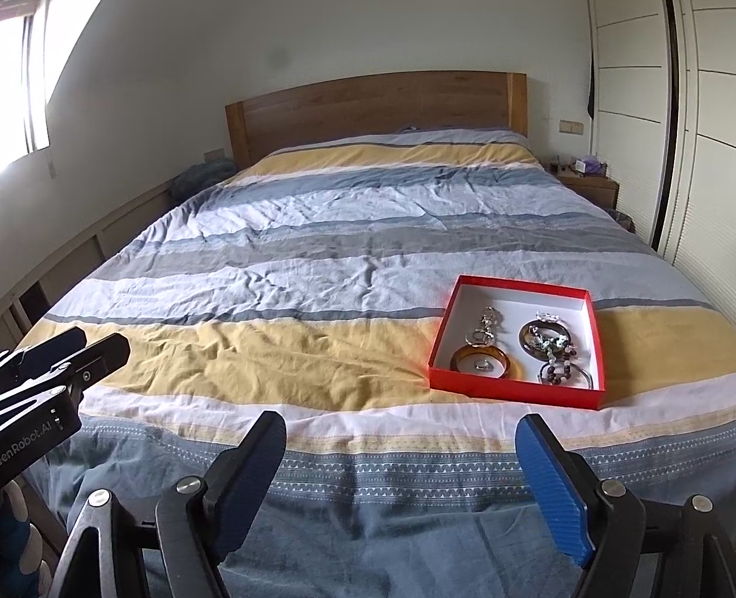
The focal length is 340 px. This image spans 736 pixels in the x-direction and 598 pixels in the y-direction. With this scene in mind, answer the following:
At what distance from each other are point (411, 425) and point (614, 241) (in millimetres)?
670

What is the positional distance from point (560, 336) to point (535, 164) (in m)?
1.33

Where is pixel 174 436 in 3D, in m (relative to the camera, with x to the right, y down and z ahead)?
(-0.238, 0.158, 0.343)

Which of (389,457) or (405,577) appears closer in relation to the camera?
(405,577)

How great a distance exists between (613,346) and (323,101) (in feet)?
6.62

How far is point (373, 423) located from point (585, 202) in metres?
1.00

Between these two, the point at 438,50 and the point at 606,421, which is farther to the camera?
the point at 438,50

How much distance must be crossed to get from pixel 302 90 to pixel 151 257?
1476 millimetres

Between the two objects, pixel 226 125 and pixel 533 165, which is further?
pixel 226 125

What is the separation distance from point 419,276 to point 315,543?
17.94 inches

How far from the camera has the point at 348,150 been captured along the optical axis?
5.309ft

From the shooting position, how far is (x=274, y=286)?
0.63 m

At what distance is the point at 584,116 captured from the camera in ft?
5.50

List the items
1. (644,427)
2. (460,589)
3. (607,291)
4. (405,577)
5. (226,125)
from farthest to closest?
(226,125) > (607,291) > (644,427) > (405,577) > (460,589)

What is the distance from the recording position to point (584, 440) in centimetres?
27.6

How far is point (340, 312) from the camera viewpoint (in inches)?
21.25

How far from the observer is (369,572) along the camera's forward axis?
8.57 inches

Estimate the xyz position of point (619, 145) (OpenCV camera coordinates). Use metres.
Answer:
(1.396, -0.922, 1.432)

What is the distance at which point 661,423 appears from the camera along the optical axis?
259 mm

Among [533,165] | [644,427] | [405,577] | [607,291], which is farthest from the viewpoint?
[533,165]

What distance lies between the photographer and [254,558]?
23.0cm

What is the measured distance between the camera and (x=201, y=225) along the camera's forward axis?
110.5cm

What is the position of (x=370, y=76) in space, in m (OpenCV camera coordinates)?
(-0.016, -1.315, 1.726)
